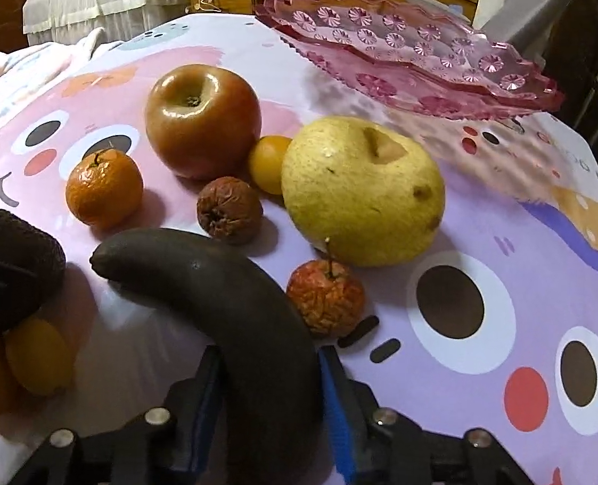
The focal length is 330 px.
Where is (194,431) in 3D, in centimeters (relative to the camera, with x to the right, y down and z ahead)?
(-2.6, 4.7, 6.9)

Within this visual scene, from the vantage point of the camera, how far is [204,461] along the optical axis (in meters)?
0.066

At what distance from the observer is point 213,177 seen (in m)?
0.177

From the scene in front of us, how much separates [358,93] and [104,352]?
0.266m

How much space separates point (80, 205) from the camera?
0.450 ft

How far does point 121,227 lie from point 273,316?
0.109 metres

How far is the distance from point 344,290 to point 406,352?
4.4 centimetres

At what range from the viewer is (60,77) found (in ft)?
1.947

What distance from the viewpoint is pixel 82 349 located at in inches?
4.69

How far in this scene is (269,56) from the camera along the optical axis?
30.7cm

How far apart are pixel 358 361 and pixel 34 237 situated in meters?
0.150

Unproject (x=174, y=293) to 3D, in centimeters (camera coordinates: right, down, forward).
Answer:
(-4.9, 2.0, 12.1)

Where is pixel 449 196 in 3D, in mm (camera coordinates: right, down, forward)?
(96, -30, 191)

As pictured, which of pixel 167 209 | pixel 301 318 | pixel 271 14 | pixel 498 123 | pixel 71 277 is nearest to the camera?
pixel 301 318

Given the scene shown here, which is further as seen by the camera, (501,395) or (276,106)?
(276,106)

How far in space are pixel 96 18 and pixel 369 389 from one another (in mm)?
1920

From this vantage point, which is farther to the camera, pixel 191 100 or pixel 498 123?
pixel 498 123

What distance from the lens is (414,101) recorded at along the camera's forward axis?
0.187 metres

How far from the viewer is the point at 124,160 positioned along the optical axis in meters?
0.149

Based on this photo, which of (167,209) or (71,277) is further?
(167,209)

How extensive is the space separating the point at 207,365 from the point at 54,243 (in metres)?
0.097

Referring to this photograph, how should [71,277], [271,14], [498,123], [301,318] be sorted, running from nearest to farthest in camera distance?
[301,318], [71,277], [271,14], [498,123]

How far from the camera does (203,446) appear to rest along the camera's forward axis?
2.71 inches
